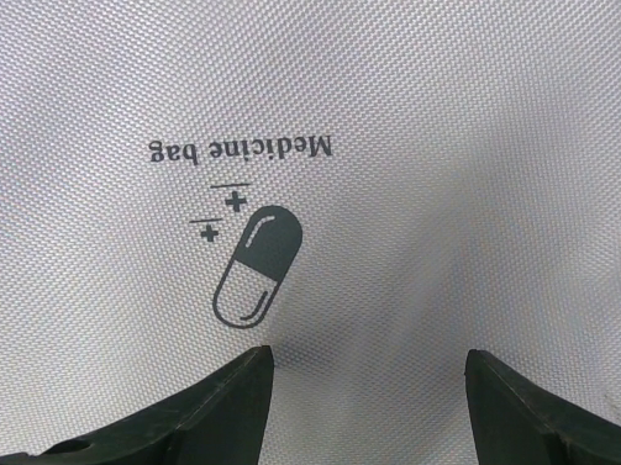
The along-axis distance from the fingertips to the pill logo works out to 2.5 centimeters.
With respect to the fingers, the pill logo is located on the left.
